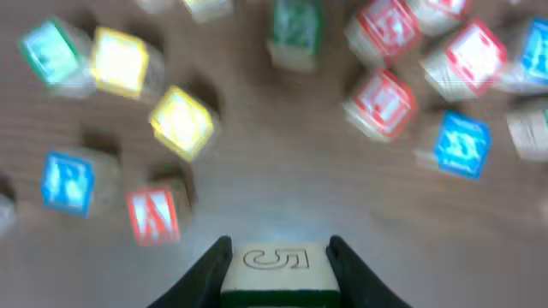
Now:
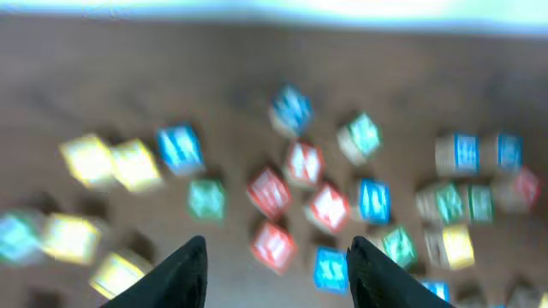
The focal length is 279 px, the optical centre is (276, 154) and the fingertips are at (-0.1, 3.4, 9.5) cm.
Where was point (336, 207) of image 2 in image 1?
[488, 55]
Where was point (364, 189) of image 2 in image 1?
[533, 36]
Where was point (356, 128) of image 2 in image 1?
out of view
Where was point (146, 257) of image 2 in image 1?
[212, 105]
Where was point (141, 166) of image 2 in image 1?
out of view
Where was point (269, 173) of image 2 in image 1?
out of view
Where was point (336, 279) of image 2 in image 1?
[466, 157]
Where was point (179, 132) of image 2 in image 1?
out of view
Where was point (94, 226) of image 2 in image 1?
[149, 54]
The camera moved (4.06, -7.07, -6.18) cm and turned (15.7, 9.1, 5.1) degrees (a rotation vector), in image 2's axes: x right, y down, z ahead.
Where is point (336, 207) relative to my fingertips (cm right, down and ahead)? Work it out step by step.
Same point in image 1: (488, 55)
Lens distortion: small
Corrected for the turn = (488, 55) rotated by (-15.7, -9.1, -5.1) degrees = (411, 127)
Parallax in y = 127 - 207 = -80 px
Pixels from centre = 127 - 154 = -27 px
Depth = (focal length * move down - pixels from centre * move ahead) / parallax = (279 * (-7.07) - (-27) * (-6.18)) / (-80) = (-1972.53 - 166.86) / (-80) = -2139.39 / (-80) = 26.7 cm
Right of the camera = (x - centre x) * depth / focal length = (336 - 276) * 26.7 / 279 = 5.7 cm
Down from the camera = (y - centre y) * depth / focal length = (207 - 154) * 26.7 / 279 = 5.1 cm
From the fingertips = (right, down, depth) - fingertips = (5.7, 5.1, 26.7) - (-0.1, 3.4, 9.5) = (5.8, 1.7, 17.2) cm
If I closed now, would that point be between the fingertips? no
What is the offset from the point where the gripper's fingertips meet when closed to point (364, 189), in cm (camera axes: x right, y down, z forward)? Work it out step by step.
Same point in image 1: (533, 36)
Lens distortion: small
Corrected for the turn = (533, 36) rotated by (-15.7, -9.1, -5.1) degrees = (440, 110)
Parallax in y = 110 - 189 = -79 px
Pixels from centre = 110 - 154 = -44 px
Depth = (focal length * move down - pixels from centre * move ahead) / parallax = (279 * (-7.07) - (-44) * (-6.18)) / (-79) = (-1972.53 - 271.92) / (-79) = -2244.45 / (-79) = 28.4 cm
Right of the camera = (x - centre x) * depth / focal length = (364 - 276) * 28.4 / 279 = 9.0 cm
Down from the camera = (y - centre y) * depth / focal length = (189 - 154) * 28.4 / 279 = 3.6 cm
From the fingertips = (right, down, depth) - fingertips = (9.0, 3.6, 28.4) - (-0.1, 3.4, 9.5) = (9.1, 0.2, 18.9) cm
If I closed now, would that point be between the fingertips? no
